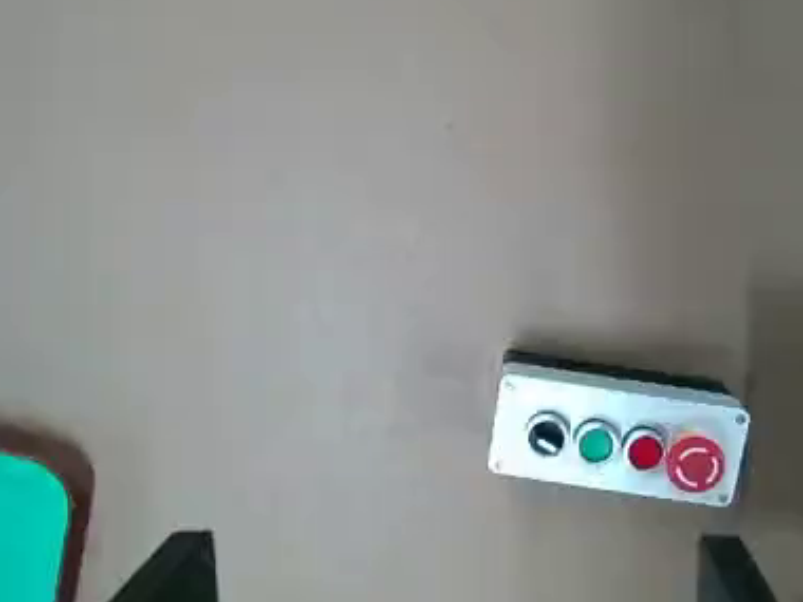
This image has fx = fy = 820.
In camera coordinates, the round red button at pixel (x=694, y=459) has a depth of 536 millimetres.
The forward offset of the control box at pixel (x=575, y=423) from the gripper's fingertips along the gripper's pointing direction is 389 millimetres.
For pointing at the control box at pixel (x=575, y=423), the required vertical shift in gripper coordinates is down.
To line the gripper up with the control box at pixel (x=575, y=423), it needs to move 48 millimetres right.
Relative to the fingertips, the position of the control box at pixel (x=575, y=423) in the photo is higher.
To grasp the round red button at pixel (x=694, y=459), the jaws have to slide right.
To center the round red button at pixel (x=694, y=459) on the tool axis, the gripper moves 125 millimetres right and 113 millimetres down.
